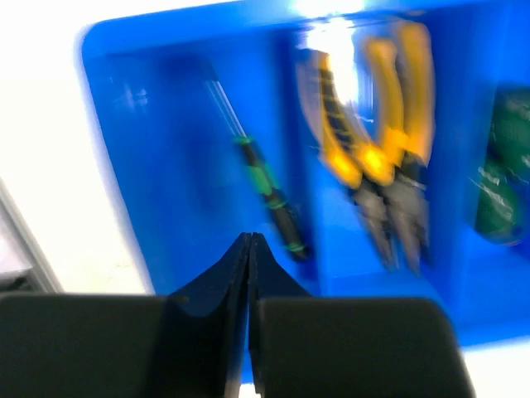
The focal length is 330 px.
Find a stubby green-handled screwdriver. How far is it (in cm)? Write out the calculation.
Position in the image: (282, 213)
Edges: (206, 63), (305, 260)
Apparent size = √((305 - 206)² + (260 - 63)²) = 220 px
Physical size ≈ 15.2 cm
Depth = focal length × physical size / apparent size = 330 × 15.2 / 220 = 22.8 cm
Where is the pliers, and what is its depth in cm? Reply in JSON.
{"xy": [382, 174], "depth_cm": 20.9}
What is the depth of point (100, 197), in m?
0.228
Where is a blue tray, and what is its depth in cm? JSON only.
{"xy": [190, 198], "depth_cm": 22.6}
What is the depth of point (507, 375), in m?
0.328
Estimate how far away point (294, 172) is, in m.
0.223
